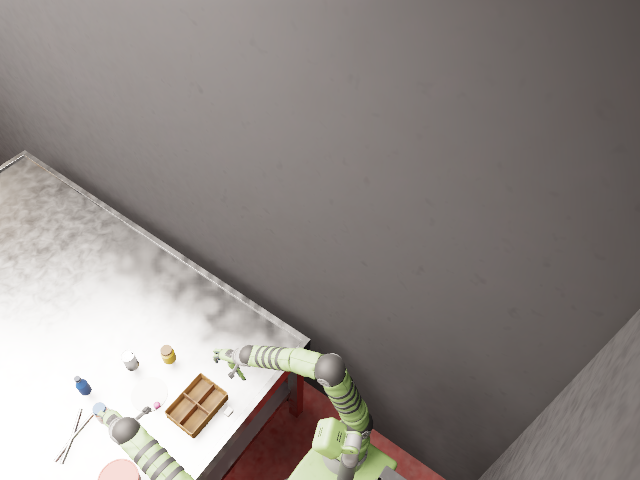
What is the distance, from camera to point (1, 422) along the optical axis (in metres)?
2.273

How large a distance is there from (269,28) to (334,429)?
3.778ft

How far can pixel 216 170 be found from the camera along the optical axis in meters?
2.315

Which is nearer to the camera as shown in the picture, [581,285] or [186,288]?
[581,285]

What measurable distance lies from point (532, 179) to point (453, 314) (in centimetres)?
71.7

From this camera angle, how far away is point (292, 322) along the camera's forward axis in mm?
2866

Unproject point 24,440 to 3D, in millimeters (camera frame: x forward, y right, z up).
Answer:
(2231, -1205, -817)

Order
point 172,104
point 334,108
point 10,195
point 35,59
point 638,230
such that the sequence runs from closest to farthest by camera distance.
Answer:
point 638,230, point 334,108, point 172,104, point 35,59, point 10,195

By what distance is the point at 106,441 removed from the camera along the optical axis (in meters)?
2.239

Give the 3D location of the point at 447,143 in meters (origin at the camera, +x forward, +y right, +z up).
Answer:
(1.478, 0.344, 0.261)

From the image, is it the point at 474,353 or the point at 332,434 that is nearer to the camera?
the point at 332,434

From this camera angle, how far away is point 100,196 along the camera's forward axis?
3.373 metres

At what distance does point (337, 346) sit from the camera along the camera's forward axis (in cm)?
272.5

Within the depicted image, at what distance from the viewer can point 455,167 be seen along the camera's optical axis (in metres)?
1.515

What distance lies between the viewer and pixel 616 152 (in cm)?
121.0

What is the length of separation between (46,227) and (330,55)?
6.840ft

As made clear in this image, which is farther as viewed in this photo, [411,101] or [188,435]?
[188,435]

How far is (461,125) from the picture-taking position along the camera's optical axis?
1.412 metres

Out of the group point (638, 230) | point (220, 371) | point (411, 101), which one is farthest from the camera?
point (220, 371)

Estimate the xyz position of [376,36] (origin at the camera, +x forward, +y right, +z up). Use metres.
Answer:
(1.391, 0.144, 0.517)

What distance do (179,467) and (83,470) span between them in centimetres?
91.4

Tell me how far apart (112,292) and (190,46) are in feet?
4.429

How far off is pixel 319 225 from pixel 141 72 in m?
0.933
